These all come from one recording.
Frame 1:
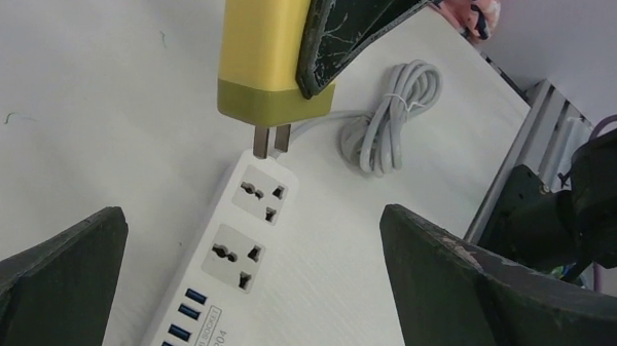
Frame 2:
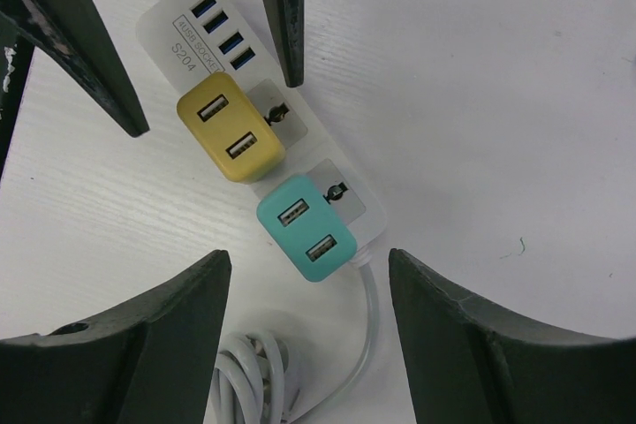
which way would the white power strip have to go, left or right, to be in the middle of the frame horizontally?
Right
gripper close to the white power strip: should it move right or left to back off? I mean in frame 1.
Right
